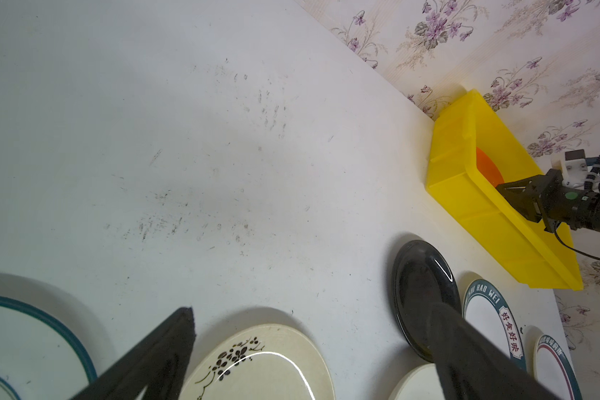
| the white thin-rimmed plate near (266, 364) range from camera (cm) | 22.4 |
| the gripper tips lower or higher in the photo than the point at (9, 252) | lower |
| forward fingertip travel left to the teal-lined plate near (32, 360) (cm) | 3.4 |
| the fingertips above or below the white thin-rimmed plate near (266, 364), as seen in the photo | above |
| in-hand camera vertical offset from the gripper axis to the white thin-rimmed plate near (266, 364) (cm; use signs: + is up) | -15.5 |
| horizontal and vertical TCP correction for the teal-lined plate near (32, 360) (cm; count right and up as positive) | (-18.4, -8.2) |
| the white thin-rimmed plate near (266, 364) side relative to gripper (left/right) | left |
